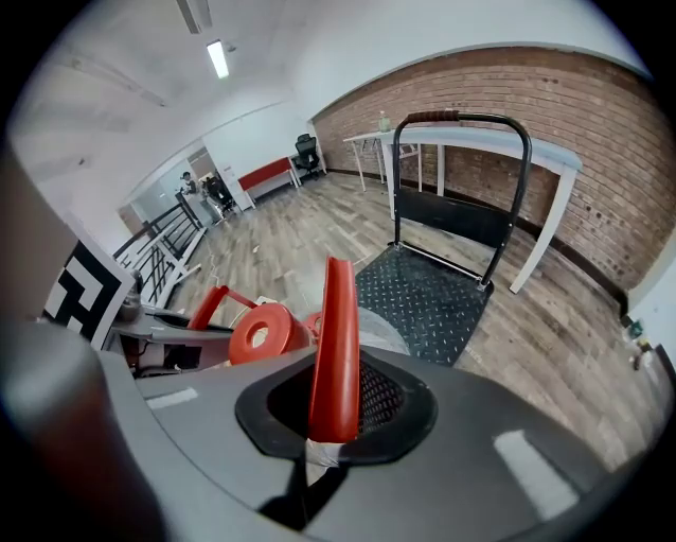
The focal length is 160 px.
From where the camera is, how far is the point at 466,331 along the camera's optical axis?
0.483 metres

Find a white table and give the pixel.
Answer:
(477, 142)

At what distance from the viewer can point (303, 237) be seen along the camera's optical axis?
1.638m

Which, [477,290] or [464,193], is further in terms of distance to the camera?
[464,193]

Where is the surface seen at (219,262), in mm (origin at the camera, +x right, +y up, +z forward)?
(-1567, 108, 1839)

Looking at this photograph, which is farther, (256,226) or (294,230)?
(256,226)

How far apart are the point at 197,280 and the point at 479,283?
270.5 cm

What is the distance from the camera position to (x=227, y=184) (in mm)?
3100

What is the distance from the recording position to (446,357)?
1.488ft

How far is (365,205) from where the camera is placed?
5.830 feet

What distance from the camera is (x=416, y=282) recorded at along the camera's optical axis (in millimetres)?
698

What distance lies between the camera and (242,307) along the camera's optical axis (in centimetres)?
114.3

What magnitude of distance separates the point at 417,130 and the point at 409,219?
20.78 inches

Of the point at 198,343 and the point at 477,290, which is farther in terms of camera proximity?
the point at 477,290

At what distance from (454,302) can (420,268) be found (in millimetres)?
236

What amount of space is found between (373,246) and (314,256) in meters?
0.503

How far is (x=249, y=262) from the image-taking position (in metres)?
1.593

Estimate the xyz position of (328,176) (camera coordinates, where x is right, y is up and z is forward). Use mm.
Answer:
(-211, 2167, 3336)
